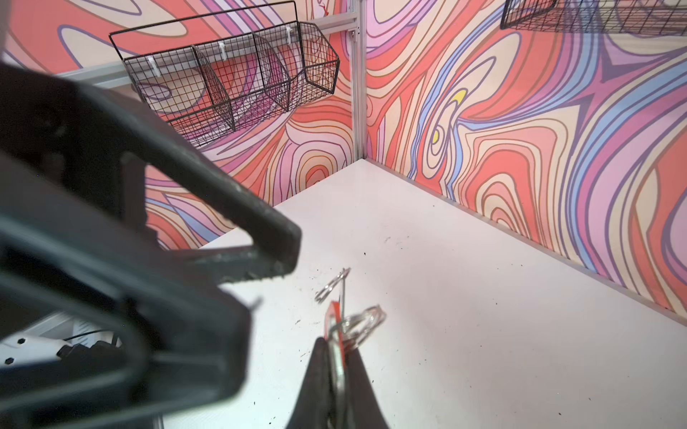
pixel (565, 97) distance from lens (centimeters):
41
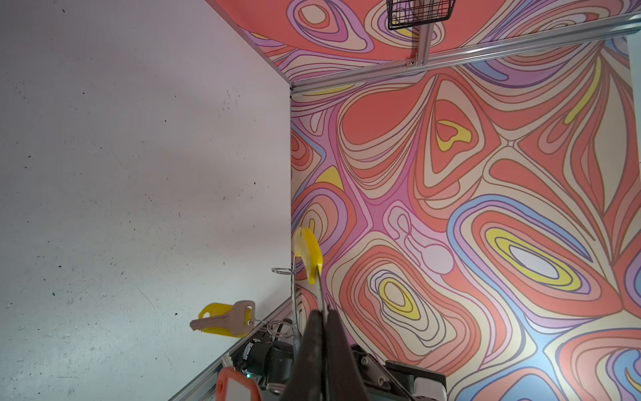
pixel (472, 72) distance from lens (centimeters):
69
